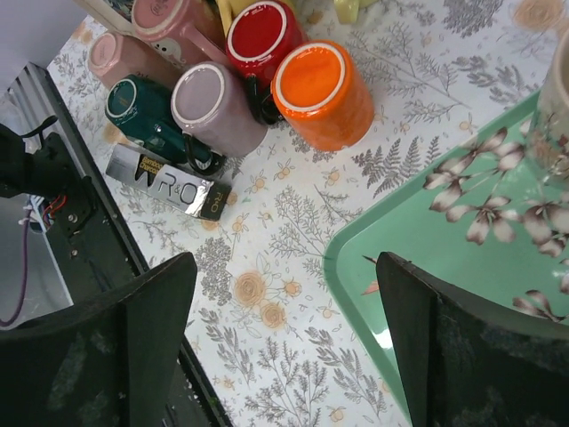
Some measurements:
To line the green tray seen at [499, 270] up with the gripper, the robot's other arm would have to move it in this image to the left.
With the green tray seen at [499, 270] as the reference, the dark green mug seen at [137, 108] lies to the left in the picture.
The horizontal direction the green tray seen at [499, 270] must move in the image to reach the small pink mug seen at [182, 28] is left.
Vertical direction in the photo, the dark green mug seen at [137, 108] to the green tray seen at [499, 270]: down.
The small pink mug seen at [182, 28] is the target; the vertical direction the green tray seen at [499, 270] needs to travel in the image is up.
